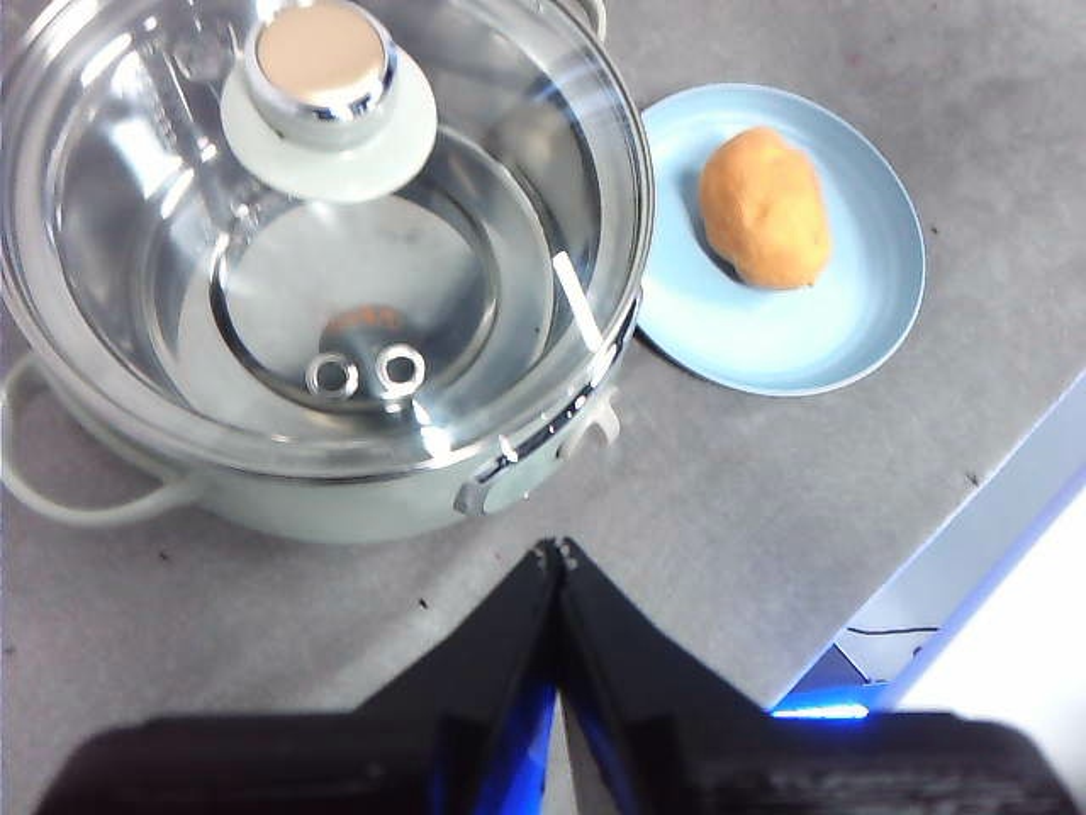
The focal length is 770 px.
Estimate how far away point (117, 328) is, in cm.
28.5
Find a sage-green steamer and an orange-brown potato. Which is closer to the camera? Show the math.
Sage-green steamer: at (323, 505), depth ≈ 28.2 cm
Orange-brown potato: at (764, 207), depth ≈ 41.9 cm
Compare the depths: 28.2 < 41.9
Answer: sage-green steamer
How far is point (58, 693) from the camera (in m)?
0.354
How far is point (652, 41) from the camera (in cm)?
51.1
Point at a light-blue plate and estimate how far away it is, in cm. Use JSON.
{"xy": [798, 348], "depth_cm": 45.1}
